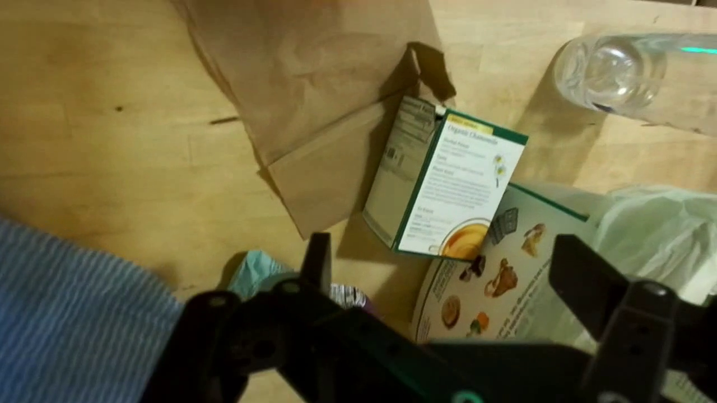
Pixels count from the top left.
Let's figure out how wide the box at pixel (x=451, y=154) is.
100 millimetres.

